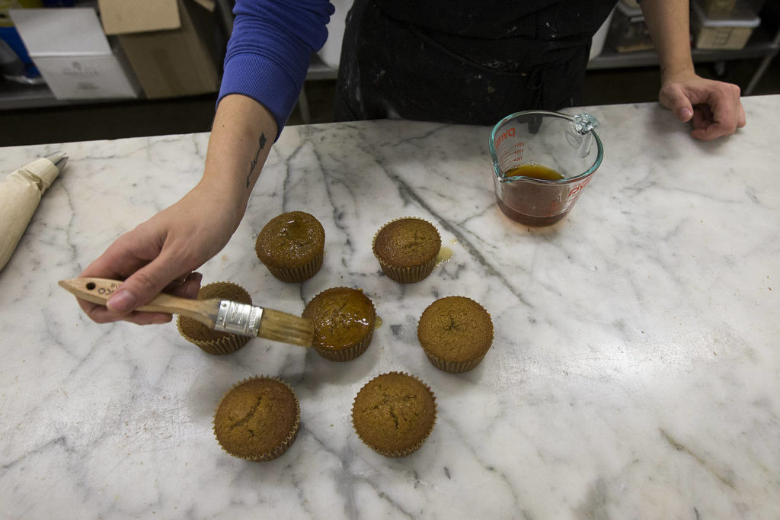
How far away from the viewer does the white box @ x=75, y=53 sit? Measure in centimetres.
102 centimetres
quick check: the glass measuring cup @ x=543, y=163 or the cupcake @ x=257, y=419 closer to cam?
the cupcake
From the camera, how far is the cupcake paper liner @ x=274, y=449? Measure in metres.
0.45 metres
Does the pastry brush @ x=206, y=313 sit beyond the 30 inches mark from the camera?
no
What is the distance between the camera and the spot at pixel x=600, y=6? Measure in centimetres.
57 centimetres
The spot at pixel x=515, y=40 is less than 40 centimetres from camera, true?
no
